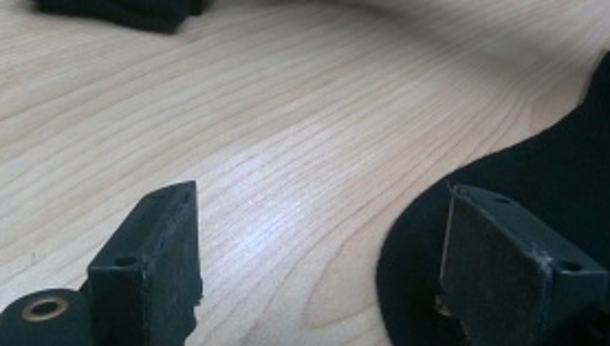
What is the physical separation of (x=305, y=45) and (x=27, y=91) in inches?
4.77

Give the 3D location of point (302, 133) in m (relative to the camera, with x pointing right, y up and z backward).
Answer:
(-0.001, 0.015, -0.186)

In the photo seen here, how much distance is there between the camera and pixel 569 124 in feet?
0.742

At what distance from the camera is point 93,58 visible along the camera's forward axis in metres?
0.192

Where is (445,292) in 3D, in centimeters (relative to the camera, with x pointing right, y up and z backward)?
(3.0, -2.5, -10.2)

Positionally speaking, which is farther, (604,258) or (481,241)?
(604,258)

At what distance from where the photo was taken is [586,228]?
17.9cm

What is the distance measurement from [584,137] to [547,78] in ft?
0.165

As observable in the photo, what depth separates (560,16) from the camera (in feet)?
1.043

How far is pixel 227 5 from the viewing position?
0.242 m

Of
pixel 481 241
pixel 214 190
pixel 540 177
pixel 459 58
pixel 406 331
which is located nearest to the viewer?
pixel 481 241

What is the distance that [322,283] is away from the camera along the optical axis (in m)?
0.140

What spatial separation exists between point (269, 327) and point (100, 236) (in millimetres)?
56

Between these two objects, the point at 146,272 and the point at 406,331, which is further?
the point at 406,331

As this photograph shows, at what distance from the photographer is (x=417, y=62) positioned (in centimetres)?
24.1

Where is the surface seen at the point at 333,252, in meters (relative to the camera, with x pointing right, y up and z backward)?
(0.009, -0.025, -0.149)

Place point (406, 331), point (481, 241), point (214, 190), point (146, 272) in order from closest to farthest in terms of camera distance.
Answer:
point (146, 272), point (481, 241), point (406, 331), point (214, 190)

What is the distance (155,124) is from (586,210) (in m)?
0.165

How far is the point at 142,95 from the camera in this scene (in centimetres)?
18.2

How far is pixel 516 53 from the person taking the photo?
268 millimetres

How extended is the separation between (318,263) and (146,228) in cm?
7.3

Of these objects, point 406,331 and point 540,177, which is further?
point 540,177

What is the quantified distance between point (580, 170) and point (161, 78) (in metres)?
0.174
